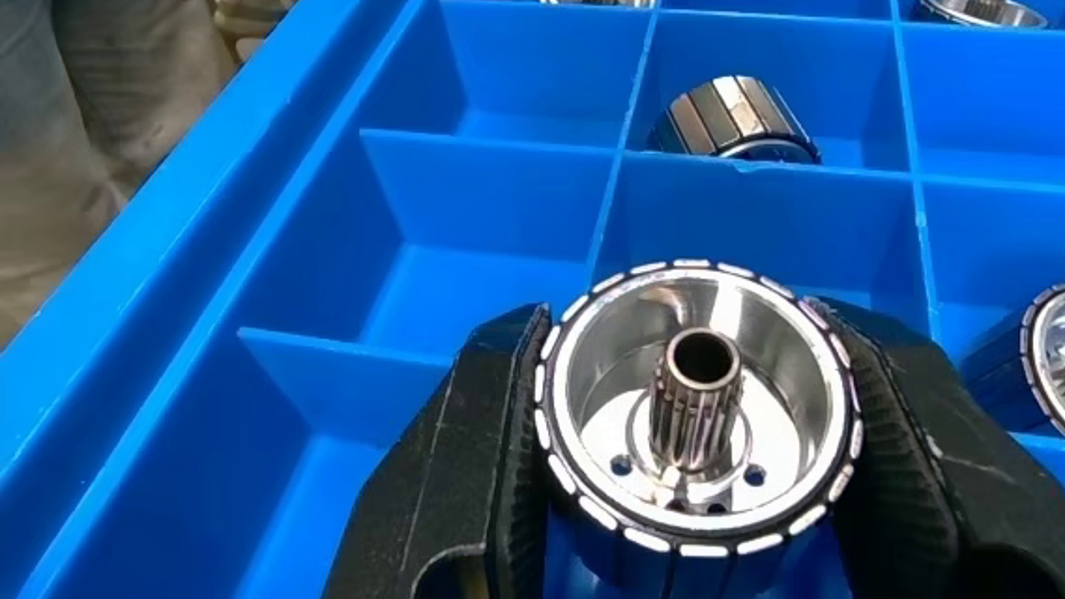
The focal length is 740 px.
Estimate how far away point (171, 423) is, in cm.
10.3
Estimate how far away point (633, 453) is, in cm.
8.2
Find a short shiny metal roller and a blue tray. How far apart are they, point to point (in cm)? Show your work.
Short shiny metal roller: pixel (700, 433), depth ≈ 7.6 cm
Blue tray: pixel (422, 165), depth ≈ 15.0 cm
Difference across the image ≈ 5.8 cm
Depth difference = 15.0 − 7.6 = 7.4 cm
Distance = √(difference across the image² + depth difference²) = √(5.8² + 7.4²) = 9.4 cm
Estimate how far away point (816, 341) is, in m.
0.082
